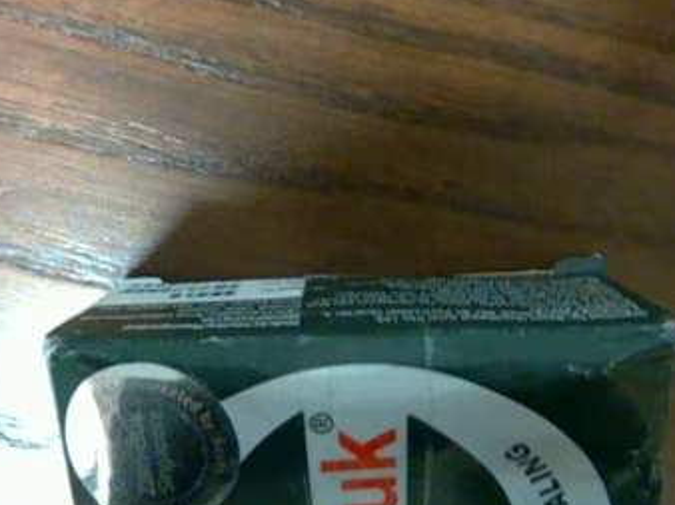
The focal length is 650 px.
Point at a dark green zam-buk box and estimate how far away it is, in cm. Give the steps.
Position in the image: (362, 446)
Edge pixels: (75, 497), (662, 480)
Apparent size = sqrt((662 - 75)^2 + (497 - 480)^2) = 587 px
Actual size ≈ 5.9 cm
Depth = focal length * actual size / apparent size = 650 * 5.9 / 587 = 6.5 cm
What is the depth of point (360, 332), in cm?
6.1
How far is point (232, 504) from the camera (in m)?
0.065
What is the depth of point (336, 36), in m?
0.075
